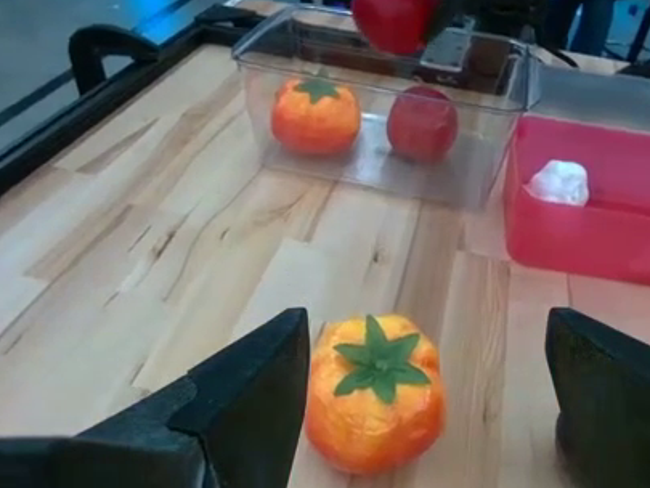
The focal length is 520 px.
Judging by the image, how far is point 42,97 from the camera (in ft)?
7.538

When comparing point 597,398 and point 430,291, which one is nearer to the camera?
point 597,398

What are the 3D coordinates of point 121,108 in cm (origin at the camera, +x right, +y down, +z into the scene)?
(-20.4, -13.7, 54.8)

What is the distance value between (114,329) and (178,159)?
0.192 metres

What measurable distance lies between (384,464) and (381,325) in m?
0.066

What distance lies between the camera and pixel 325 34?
556mm

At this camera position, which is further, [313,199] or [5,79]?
[5,79]

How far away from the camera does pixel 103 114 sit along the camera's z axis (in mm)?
531

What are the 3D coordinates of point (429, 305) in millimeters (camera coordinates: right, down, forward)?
(73, 43, 359)

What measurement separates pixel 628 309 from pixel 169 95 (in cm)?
48.7

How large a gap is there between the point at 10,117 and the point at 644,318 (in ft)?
7.794

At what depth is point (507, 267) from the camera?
0.389 m

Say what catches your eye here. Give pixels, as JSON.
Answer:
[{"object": "clear tray", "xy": [379, 103]}]

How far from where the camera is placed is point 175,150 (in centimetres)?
49.5

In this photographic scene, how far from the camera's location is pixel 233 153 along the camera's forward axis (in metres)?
0.494

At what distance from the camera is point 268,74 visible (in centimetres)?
40.0

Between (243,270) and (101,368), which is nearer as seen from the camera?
(101,368)

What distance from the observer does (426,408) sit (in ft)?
0.786
